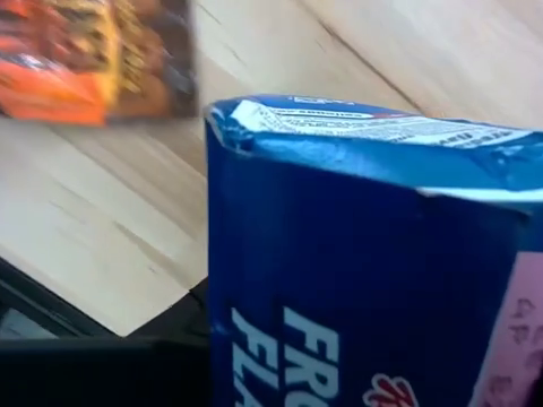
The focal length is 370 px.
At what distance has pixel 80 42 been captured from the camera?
154 mm

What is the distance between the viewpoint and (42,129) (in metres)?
0.170

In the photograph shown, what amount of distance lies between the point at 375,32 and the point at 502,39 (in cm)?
5.3

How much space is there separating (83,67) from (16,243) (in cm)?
9.6

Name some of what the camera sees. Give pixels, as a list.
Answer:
- blue cardboard cereal carton (372, 260)

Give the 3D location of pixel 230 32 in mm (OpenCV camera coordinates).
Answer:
(-17, -73, 155)

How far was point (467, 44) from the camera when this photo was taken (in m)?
0.151

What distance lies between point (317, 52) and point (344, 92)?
20mm

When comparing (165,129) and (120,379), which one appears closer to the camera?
(120,379)

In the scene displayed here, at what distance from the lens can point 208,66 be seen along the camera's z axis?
159 mm

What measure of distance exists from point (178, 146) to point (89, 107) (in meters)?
0.041

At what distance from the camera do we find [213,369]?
2.18 inches

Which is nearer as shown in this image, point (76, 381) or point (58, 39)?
point (76, 381)

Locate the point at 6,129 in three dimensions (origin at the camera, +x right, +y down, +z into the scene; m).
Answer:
(-0.123, -0.034, 0.171)

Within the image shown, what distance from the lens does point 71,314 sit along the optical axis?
192mm

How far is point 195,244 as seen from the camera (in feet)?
0.588

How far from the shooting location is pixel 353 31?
153mm

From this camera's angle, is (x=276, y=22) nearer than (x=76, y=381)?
No
